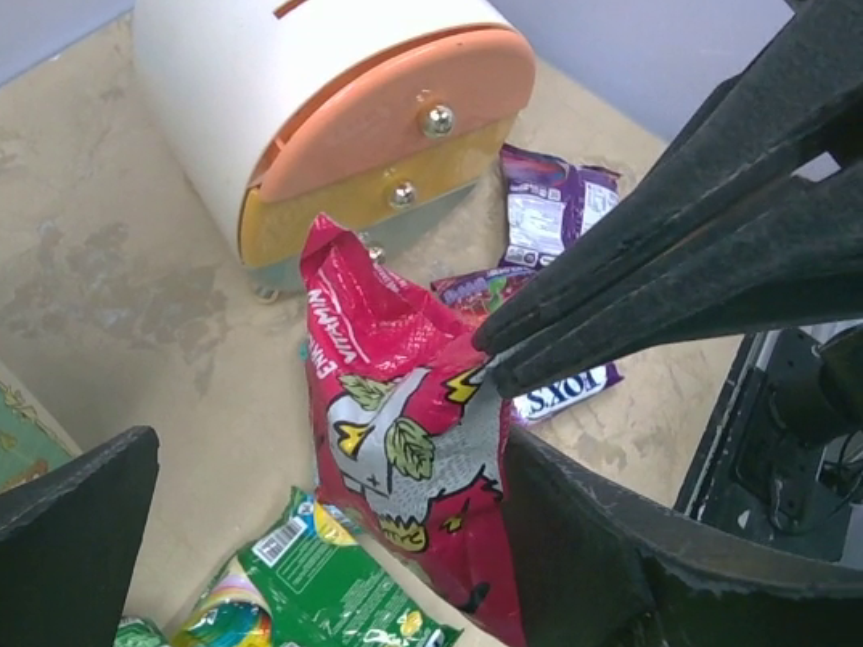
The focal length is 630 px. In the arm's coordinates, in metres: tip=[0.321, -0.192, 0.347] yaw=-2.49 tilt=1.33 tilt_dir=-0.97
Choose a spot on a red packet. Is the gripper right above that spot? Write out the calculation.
Red packet: at (410, 424)
Going straight down, the gripper lands at: (322, 437)
Offset right in the picture ≈ 0.010 m
Offset up in the picture ≈ -0.012 m (measured parallel to the ground, though from here the point appears above the landing spot)
Picture right, in the arm's axes = (cos(yaw), sin(yaw)) = (cos(-2.49), sin(-2.49)) = (-0.795, -0.606)
Picture up, in the arm's axes = (-sin(yaw), cos(yaw)) = (0.606, -0.795)
Move = offset right * picture right + offset up * picture up = 0.010 * (-0.795, -0.606) + (-0.012) * (0.606, -0.795) = (-0.015, 0.003) m
New position = tip + move = (0.321, -0.192) + (-0.015, 0.003) = (0.306, -0.189) m
Distance to move = sqrt((-0.015)^2 + 0.003^2) = 0.015 m
Lined up (within 0.02 m)? 0.015 < 0.02, so yes
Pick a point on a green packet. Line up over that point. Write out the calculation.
Green packet: at (304, 628)
Going straight down, the gripper lands at: (322, 437)
Offset right in the picture ≈ 0.035 m (measured parallel to the ground, though from here the point appears left of the landing spot)
Offset up in the picture ≈ -0.025 m
Picture right, in the arm's axes = (cos(yaw), sin(yaw)) = (cos(-2.49), sin(-2.49)) = (-0.795, -0.606)
Picture up, in the arm's axes = (-sin(yaw), cos(yaw)) = (0.606, -0.795)
Move = offset right * picture right + offset up * picture up = 0.035 * (-0.795, -0.606) + (-0.025) * (0.606, -0.795) = (-0.043, -0.001) m
New position = tip + move = (0.321, -0.192) + (-0.043, -0.001) = (0.278, -0.193) m
Distance to move = sqrt((-0.043)^2 + (-0.001)^2) = 0.043 m
Lined up already (within 0.02 m)? 0.043 >= 0.02, so no
